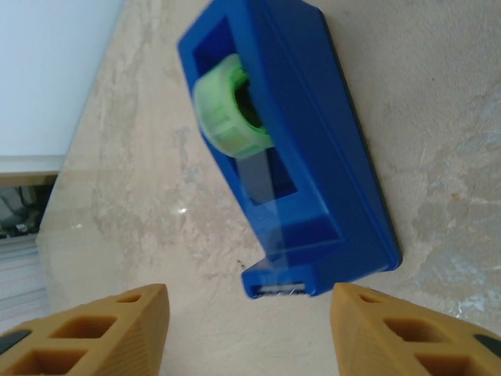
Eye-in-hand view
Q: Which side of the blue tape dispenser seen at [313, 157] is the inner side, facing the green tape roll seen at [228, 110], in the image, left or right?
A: left
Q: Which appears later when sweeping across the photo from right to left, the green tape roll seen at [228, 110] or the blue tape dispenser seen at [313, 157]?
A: the green tape roll
